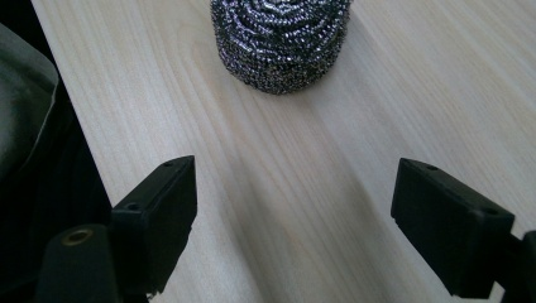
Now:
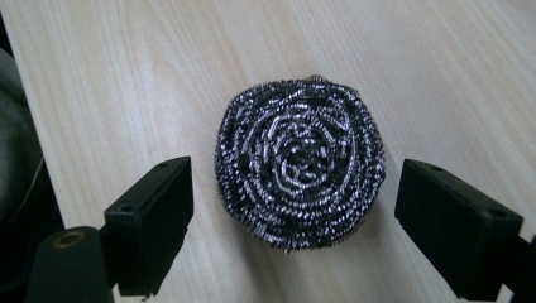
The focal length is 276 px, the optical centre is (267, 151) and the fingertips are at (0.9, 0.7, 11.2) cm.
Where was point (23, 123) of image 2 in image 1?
[25, 88]
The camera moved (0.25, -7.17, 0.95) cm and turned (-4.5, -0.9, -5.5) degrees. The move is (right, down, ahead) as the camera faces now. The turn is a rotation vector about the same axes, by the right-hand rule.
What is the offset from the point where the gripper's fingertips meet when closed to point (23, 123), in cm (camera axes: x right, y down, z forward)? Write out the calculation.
Same point in image 1: (25, 88)
Lens distortion: small
With the camera's turn undone = (25, 88) rotated by (4.5, 0.9, 5.5) degrees = (35, 43)
Parallax in y = 43 - 123 = -80 px
Pixels from centre = 43 - 151 = -108 px
Depth = (focal length * move down - pixels from centre * move ahead) / parallax = (276 * (-7.17) - (-108) * 0.95) / (-80) = (-1978.92 - (-102.6)) / (-80) = -1876.32 / (-80) = 23.5 cm
Right of the camera ~ -21.0 cm
Down from the camera ~ -2.4 cm
Offset = (right, down, depth) - fingertips = (-21.0, -2.4, 23.5) - (0.9, 0.7, 11.2) = (-21.9, -3.1, 12.3) cm
Between the fingers? no
